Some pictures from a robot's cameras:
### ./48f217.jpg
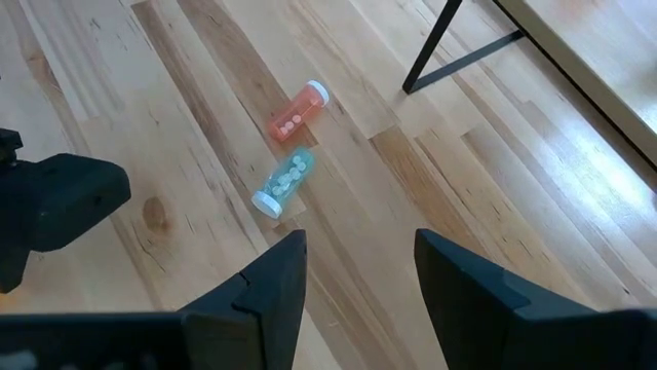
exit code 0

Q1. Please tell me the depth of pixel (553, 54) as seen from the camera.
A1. 21 centimetres

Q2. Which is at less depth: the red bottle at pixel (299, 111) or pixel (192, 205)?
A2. pixel (192, 205)

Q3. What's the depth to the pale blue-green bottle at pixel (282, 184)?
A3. 28 centimetres

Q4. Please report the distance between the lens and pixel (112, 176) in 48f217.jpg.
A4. 20 centimetres

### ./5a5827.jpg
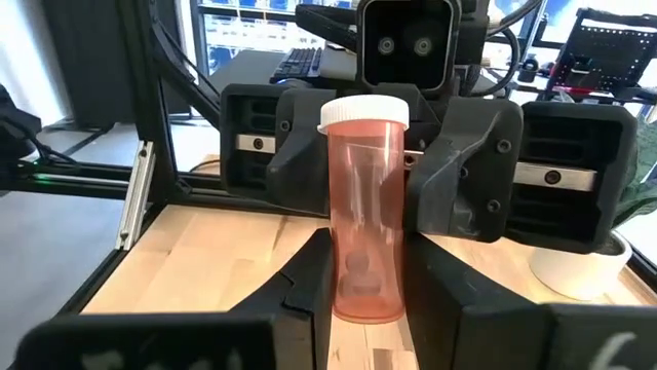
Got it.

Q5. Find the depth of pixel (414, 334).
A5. 8 centimetres

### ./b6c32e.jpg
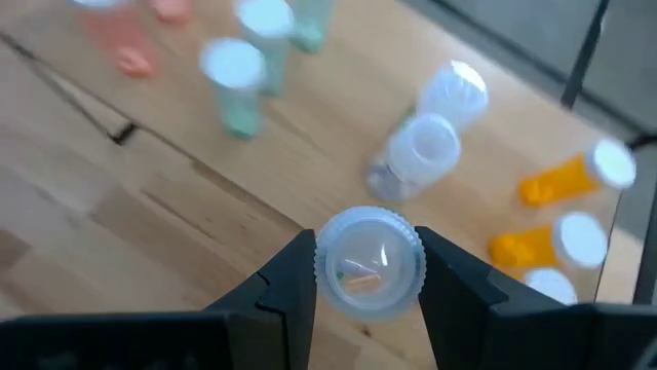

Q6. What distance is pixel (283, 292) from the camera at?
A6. 7 centimetres

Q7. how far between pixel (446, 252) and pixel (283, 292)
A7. 4 centimetres

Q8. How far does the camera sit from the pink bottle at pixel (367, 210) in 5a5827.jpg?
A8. 9 centimetres

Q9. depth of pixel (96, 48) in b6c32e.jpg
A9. 21 centimetres

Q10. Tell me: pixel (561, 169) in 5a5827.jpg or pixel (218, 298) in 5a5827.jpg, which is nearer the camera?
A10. pixel (561, 169) in 5a5827.jpg

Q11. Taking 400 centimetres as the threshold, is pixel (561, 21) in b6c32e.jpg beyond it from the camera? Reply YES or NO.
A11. NO

